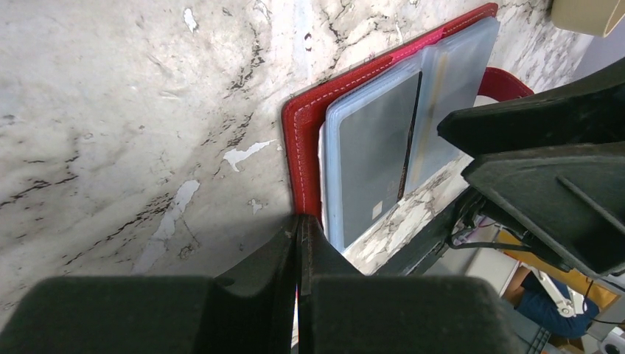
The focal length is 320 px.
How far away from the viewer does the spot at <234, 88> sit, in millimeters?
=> Somewhere near 94 millimeters.
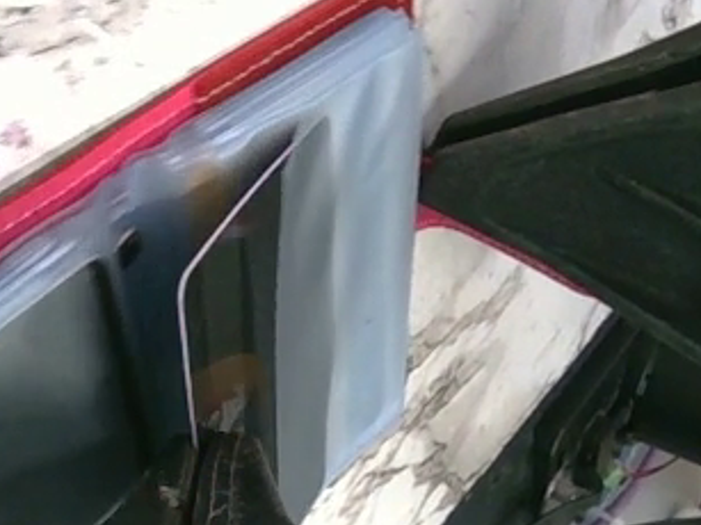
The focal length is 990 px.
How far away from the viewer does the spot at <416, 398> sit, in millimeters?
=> Somewhere near 267 millimeters.
